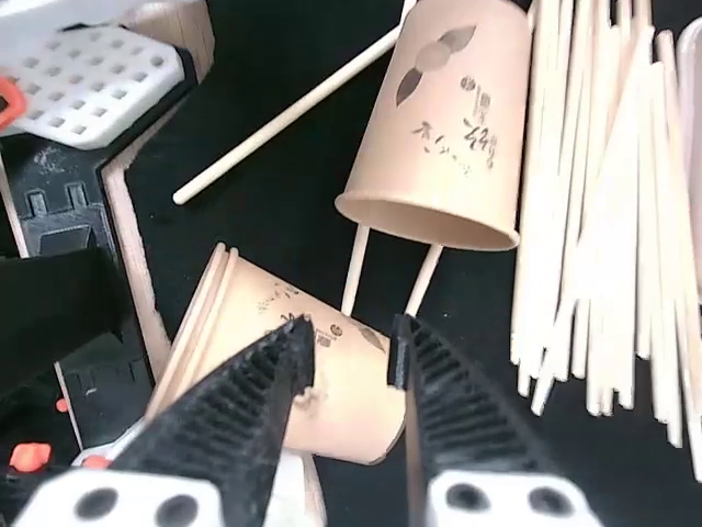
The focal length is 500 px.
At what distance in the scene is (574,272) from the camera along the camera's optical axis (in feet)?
0.808

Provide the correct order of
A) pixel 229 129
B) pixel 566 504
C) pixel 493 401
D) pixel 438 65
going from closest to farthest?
pixel 566 504
pixel 493 401
pixel 438 65
pixel 229 129

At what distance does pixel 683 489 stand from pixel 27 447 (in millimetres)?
331

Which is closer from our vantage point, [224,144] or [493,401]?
[493,401]

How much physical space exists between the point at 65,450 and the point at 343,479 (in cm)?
12.9

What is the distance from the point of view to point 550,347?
0.825ft

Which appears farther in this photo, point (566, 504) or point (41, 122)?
point (41, 122)

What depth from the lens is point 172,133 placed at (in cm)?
22.1

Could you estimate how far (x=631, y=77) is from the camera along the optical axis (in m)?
0.229

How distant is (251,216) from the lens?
22.9 centimetres

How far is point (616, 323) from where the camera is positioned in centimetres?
25.3

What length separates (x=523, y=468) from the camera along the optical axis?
0.082 metres

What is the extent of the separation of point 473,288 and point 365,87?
4.30 inches

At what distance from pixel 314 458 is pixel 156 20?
21.4 centimetres

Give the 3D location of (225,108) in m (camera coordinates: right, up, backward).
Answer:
(-0.053, 0.066, -0.222)

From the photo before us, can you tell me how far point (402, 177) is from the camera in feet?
0.563

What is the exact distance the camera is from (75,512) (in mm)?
71

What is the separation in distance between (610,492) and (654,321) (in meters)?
0.097

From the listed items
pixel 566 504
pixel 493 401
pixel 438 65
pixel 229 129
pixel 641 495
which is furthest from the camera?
pixel 641 495

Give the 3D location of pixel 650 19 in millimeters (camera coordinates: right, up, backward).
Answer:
(146, 114, -238)

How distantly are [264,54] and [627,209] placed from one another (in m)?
0.188

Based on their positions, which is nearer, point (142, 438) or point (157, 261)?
point (142, 438)

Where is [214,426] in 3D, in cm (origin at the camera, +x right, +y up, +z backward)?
(-2.4, -3.2, -9.3)
